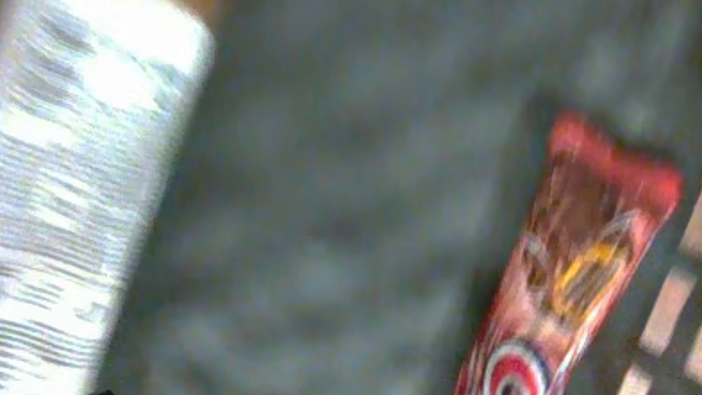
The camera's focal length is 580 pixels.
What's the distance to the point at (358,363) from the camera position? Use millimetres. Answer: 209mm.
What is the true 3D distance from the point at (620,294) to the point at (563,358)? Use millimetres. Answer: 30mm.
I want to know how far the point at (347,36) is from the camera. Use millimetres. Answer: 191mm.
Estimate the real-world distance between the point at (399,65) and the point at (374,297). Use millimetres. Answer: 80mm.
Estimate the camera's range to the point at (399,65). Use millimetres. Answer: 192mm.
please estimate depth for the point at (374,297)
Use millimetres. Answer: 205mm.
